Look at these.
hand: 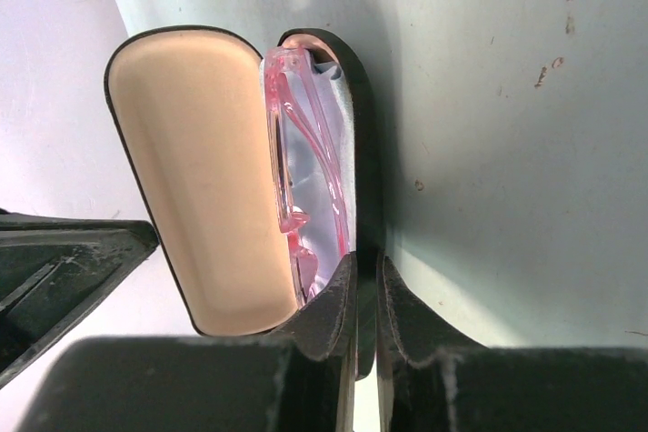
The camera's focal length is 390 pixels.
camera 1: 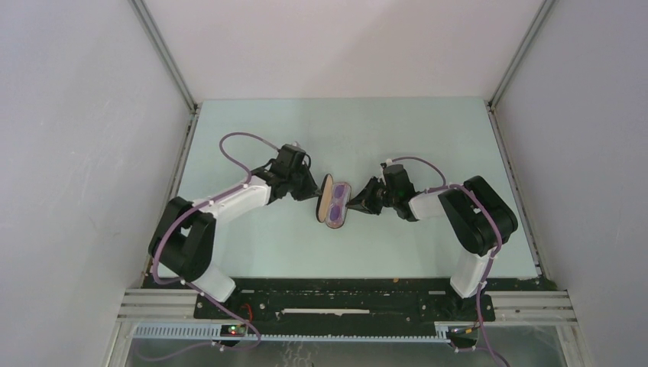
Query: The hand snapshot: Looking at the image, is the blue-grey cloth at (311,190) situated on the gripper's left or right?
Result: Left.
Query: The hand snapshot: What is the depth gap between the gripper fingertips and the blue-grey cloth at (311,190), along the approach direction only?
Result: 2.4 centimeters.
